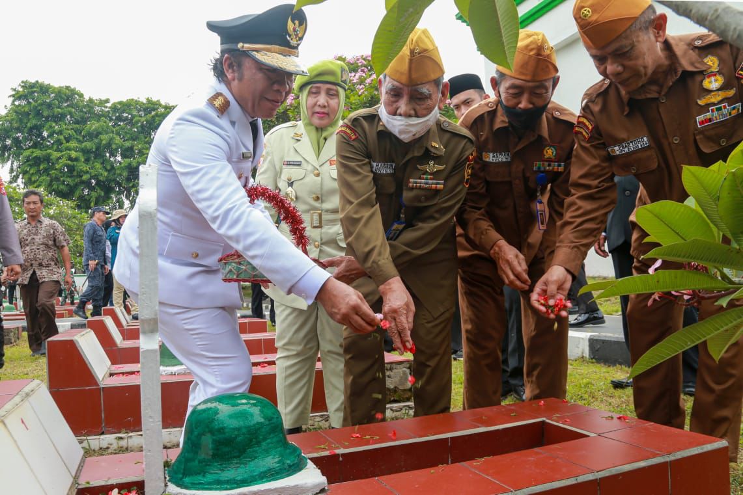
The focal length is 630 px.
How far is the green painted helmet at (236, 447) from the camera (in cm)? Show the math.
Opposite edges: (169, 466), (306, 465)
Real size ≈ 33.6 cm
Size in pixels = √((306 - 169)² + (466 - 465)²) = 137 px
Depth = focal length × real size / size in pixels = 630 × 33.6 / 137 = 154.5 cm
